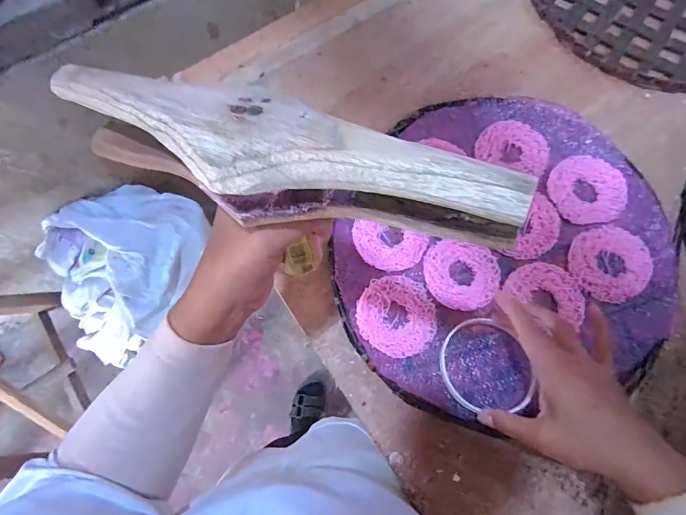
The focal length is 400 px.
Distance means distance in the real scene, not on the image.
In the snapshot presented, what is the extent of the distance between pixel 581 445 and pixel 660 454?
47mm

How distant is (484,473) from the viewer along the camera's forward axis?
1.256 ft

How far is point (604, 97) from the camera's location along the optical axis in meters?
0.49

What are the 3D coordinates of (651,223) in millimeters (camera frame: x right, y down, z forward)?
(330, -36, 428)

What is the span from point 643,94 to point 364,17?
356 millimetres

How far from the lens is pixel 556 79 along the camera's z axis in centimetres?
49.0

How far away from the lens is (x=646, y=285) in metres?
0.41

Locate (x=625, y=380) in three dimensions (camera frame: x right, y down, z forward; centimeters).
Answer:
(27.8, 12.2, 39.5)

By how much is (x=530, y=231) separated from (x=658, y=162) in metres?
0.19

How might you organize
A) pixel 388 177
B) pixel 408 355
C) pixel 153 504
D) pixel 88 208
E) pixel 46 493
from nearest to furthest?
1. pixel 388 177
2. pixel 46 493
3. pixel 153 504
4. pixel 408 355
5. pixel 88 208

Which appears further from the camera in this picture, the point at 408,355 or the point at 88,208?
the point at 88,208

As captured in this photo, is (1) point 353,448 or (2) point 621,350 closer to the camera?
(2) point 621,350

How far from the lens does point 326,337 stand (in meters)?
0.42

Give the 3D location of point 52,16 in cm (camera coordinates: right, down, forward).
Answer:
(-48.4, -40.1, 66.7)

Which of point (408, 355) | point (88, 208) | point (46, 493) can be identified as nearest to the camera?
point (46, 493)

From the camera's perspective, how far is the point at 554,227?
433 millimetres

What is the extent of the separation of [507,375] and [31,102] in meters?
0.92

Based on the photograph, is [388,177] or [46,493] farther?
[46,493]

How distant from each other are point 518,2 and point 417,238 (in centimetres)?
35.3

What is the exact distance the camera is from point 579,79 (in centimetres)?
49.0

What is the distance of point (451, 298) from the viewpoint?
0.41 meters

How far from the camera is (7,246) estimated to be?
38.88 inches

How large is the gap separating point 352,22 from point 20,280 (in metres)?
1.12
